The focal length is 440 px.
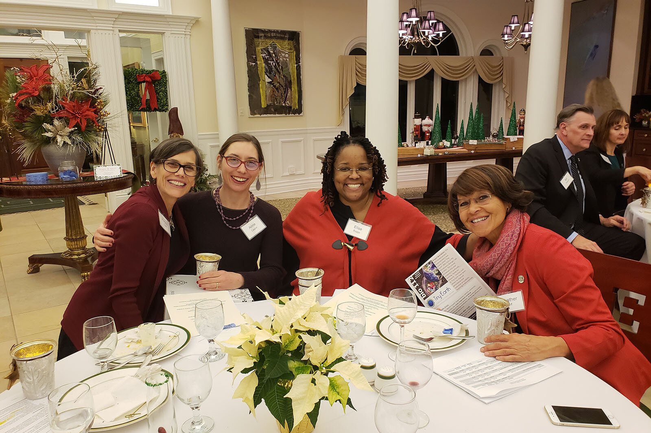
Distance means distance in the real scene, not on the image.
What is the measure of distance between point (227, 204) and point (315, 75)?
660 cm

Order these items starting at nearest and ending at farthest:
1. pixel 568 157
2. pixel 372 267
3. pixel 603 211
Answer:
pixel 372 267, pixel 568 157, pixel 603 211

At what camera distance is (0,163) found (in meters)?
6.91

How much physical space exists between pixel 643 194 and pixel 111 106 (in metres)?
6.45

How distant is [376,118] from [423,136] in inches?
129

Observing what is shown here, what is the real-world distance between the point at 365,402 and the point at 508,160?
296 inches

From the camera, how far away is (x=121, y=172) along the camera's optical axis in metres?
4.32

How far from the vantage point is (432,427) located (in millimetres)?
1049

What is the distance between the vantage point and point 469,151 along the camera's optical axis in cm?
691

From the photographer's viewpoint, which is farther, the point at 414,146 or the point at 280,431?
the point at 414,146

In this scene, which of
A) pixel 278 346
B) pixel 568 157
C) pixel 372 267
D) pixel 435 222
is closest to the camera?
pixel 278 346

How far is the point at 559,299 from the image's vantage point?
5.04ft

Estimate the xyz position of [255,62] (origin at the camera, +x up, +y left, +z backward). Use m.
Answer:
(2.67, 1.22, -7.72)

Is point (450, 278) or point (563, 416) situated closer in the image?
point (563, 416)

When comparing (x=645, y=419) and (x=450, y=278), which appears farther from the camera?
(x=450, y=278)

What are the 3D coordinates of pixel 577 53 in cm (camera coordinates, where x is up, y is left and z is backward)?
(330, -511, -898)

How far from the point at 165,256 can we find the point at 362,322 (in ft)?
3.68

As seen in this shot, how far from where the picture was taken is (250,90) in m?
7.75

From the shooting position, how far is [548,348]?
53.4 inches

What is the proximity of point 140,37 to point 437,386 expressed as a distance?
905 cm

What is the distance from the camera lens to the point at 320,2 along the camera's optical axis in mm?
8172

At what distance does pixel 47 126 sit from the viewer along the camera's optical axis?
4.02m

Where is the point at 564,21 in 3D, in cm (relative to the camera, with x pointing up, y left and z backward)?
(403, -494, -917)
